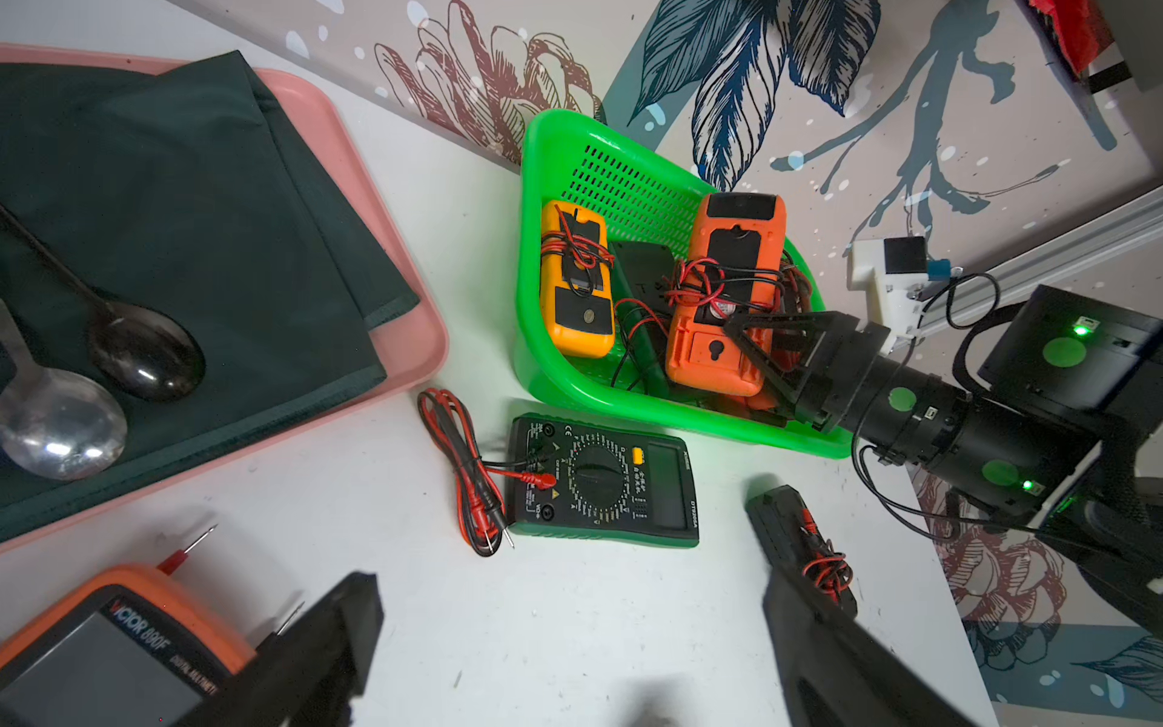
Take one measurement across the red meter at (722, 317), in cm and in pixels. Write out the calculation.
Real span ≈ 16.0 cm
Endpoints: (716, 391), (734, 193)
Span in the image = √((734 - 716)² + (391 - 193)²) = 199 px
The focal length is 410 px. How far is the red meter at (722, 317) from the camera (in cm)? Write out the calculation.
Distance from the camera = focal length · real span / span in the image = 410 · 16.0 / 199 = 33.0 cm
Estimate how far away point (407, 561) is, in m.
0.249
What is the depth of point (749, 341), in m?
0.318
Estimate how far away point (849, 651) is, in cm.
6.9
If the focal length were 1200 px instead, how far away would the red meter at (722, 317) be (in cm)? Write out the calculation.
Distance from the camera = focal length · real span / span in the image = 1200 · 16.0 / 199 = 96.5 cm
